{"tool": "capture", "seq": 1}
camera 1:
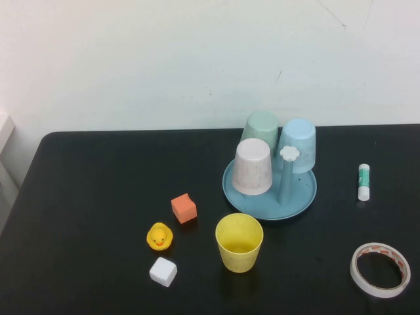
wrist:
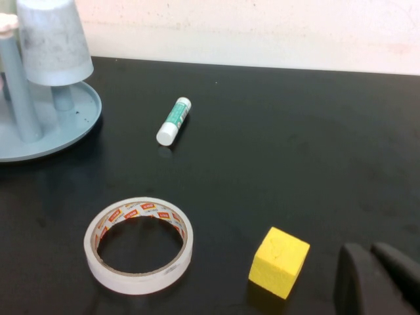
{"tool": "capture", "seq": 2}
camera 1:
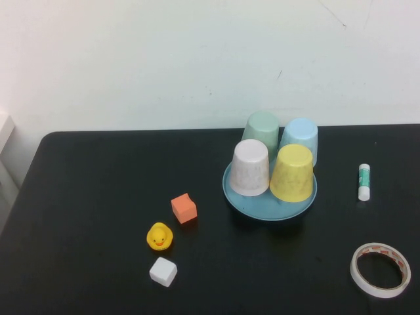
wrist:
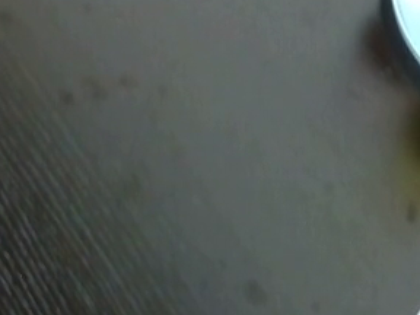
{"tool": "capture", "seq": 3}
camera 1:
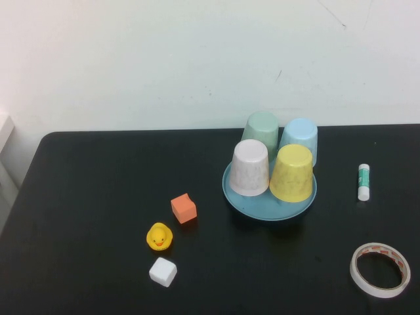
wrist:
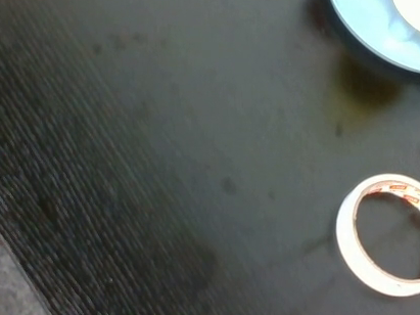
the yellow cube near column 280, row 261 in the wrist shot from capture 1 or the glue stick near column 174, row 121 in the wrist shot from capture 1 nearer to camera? Looking at the yellow cube near column 280, row 261 in the wrist shot from capture 1 and the glue stick near column 174, row 121 in the wrist shot from capture 1, the camera sits closer to the yellow cube.
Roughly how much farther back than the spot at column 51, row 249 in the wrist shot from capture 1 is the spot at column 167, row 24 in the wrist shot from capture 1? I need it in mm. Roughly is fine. The distance from the camera to the spot at column 167, row 24 in the wrist shot from capture 1 minus the distance to the spot at column 51, row 249 in the wrist shot from capture 1 comes out to 257 mm.
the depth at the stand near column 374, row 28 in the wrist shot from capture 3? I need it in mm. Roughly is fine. Seen from the camera, the stand near column 374, row 28 in the wrist shot from capture 3 lies at a depth of 548 mm.
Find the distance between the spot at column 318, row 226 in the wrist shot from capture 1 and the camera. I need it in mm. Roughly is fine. The estimated depth of the spot at column 318, row 226 in the wrist shot from capture 1 from the camera is 388 mm.
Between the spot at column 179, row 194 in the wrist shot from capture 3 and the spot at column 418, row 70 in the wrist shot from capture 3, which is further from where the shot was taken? When the spot at column 418, row 70 in the wrist shot from capture 3 and the spot at column 179, row 194 in the wrist shot from capture 3 are compared by camera distance, the farther is the spot at column 418, row 70 in the wrist shot from capture 3.
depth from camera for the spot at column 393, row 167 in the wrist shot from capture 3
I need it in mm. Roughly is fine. Judging by eye, the spot at column 393, row 167 in the wrist shot from capture 3 is 499 mm from the camera.
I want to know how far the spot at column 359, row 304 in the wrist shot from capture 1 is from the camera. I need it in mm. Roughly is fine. The distance between the lens and the spot at column 359, row 304 in the wrist shot from capture 1 is 86 mm.
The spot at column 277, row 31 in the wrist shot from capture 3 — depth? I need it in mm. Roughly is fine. The camera depth at the spot at column 277, row 31 in the wrist shot from capture 3 is 526 mm.
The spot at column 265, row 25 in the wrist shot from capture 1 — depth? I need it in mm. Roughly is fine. From where the picture was taken, the spot at column 265, row 25 in the wrist shot from capture 1 is about 599 mm away.
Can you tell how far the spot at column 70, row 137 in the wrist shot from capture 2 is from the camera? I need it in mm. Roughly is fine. Judging by eye, the spot at column 70, row 137 in the wrist shot from capture 2 is 474 mm from the camera.
